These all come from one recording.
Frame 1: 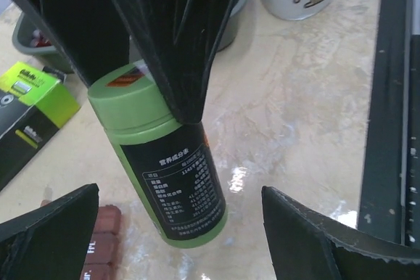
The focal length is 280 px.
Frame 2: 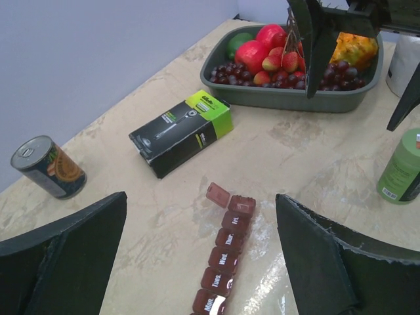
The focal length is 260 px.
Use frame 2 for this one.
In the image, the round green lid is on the right.
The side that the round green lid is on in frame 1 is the left.
